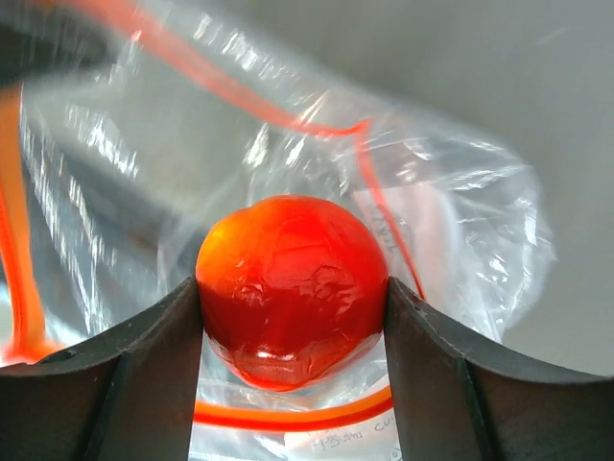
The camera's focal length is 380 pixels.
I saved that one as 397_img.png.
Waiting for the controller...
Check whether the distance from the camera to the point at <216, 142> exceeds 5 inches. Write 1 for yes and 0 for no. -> 1
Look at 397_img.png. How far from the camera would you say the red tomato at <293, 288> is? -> 4.7 inches
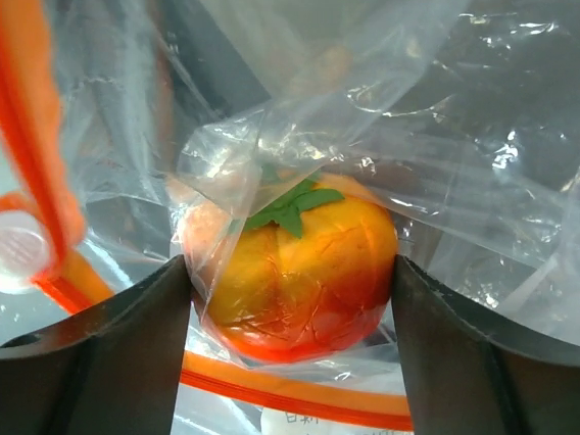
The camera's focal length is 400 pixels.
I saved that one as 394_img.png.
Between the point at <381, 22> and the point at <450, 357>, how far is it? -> 4.4 inches
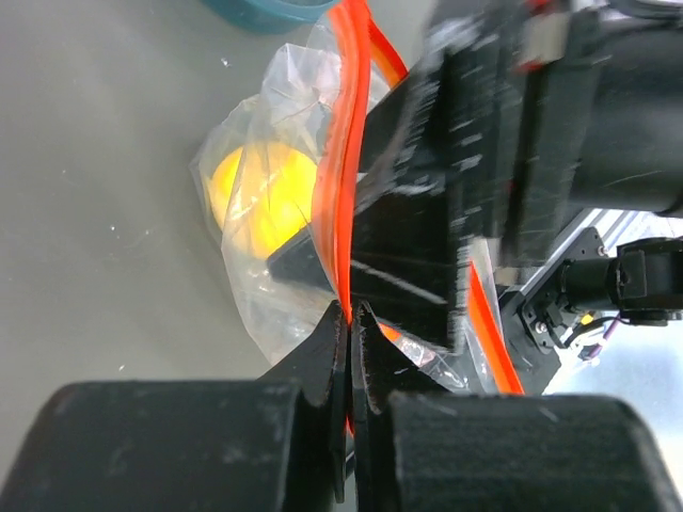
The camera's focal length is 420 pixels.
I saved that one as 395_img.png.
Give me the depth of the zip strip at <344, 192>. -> 4.7 inches
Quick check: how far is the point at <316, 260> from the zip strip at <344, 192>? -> 1.5 inches
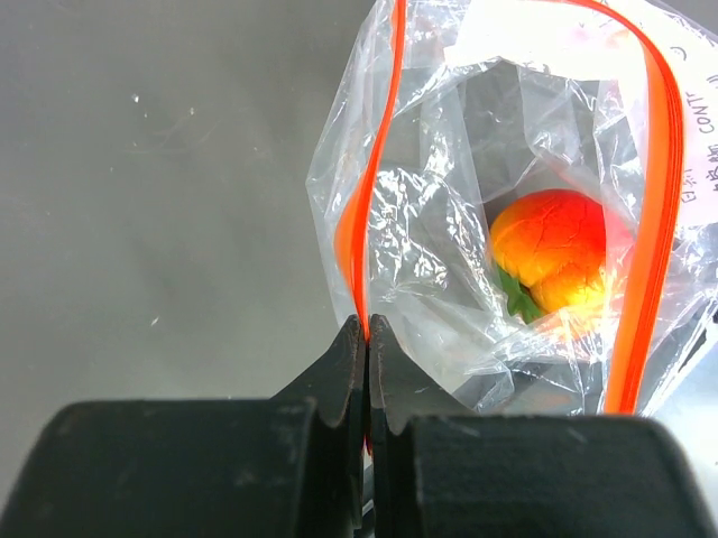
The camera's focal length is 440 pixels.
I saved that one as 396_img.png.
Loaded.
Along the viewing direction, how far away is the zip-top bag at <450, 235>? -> 9.9 inches
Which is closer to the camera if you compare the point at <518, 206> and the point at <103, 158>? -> the point at <103, 158>
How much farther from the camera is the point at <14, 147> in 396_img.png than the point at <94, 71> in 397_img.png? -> 1.0 inches
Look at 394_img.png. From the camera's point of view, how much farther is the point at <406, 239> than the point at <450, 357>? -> 2.9 inches
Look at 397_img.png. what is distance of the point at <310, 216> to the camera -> 5.0 inches
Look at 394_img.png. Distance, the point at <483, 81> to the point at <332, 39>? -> 2.2 inches
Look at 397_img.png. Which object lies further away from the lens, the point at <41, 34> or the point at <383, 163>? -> the point at <383, 163>
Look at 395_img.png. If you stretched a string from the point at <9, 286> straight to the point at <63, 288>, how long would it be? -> 1.1 inches
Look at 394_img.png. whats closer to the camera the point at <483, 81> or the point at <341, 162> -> the point at <483, 81>
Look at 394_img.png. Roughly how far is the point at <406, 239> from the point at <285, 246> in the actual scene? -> 2.5 inches
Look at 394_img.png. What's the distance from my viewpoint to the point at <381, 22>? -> 5.5 inches
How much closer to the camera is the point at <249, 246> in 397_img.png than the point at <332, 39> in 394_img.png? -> 1.1 inches
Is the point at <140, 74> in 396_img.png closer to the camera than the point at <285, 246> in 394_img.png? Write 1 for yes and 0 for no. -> 0
